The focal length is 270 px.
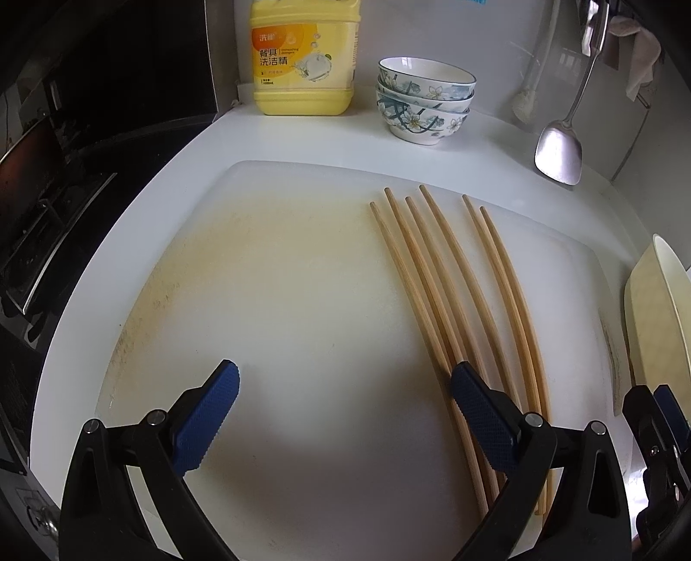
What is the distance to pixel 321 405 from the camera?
0.114m

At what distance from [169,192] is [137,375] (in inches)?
7.52

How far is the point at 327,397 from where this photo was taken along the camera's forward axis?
11.6 cm

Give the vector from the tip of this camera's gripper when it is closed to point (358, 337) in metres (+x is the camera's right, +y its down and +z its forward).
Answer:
(0.007, -0.010, 0.003)

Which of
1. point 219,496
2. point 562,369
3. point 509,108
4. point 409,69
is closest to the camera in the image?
point 219,496

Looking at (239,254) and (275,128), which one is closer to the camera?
(239,254)

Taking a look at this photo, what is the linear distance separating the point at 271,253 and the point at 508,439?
15.5 cm

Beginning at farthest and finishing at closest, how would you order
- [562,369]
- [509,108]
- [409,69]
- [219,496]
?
[509,108] > [409,69] > [562,369] > [219,496]

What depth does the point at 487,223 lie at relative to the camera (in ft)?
0.613

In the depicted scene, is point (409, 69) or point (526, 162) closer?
point (409, 69)

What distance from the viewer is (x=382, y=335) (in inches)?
5.30

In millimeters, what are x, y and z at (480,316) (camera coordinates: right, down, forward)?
(80, 17, 142)

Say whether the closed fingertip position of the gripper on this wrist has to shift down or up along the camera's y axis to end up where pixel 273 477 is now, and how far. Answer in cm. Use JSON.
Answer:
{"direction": "down", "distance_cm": 5.0}

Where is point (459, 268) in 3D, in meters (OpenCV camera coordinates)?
(0.074, -0.013, 0.161)

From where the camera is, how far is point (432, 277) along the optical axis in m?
0.155

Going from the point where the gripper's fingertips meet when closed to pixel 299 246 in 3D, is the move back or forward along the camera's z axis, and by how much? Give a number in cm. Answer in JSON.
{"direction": "forward", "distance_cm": 3.3}

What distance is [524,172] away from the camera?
292 millimetres

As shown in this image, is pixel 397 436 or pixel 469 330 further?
pixel 469 330

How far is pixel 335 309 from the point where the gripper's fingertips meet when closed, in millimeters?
26

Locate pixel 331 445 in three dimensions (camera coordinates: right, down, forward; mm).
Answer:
(-6, 71, 104)

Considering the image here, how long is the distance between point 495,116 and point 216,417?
1.646ft

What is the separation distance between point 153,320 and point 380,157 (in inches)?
9.99

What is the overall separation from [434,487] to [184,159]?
38.0cm

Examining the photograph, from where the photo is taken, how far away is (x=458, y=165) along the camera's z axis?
267mm

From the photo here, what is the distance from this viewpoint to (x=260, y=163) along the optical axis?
217 millimetres

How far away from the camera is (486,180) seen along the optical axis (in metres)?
0.257

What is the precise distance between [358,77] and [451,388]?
42.5 centimetres
